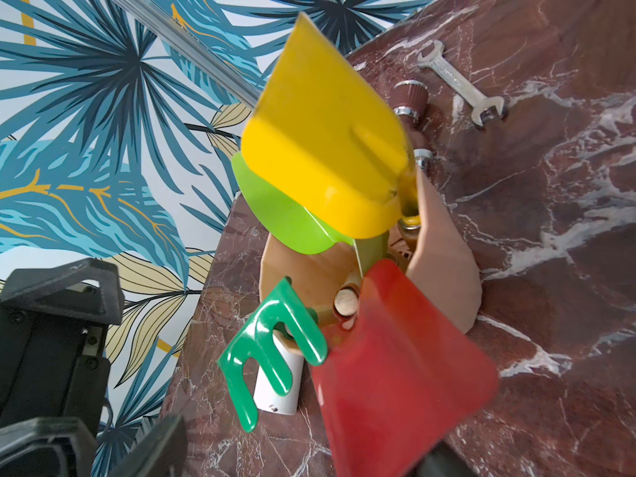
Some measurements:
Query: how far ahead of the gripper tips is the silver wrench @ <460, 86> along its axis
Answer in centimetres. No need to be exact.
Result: 27 cm or so.
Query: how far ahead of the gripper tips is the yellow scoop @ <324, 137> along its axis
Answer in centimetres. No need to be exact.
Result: 6 cm or so.
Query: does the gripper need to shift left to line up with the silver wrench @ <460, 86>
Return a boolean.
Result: false
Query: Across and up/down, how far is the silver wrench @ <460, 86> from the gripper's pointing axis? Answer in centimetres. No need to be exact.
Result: Move the gripper 17 cm to the right and 10 cm up.
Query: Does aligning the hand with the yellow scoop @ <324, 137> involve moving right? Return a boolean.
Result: true
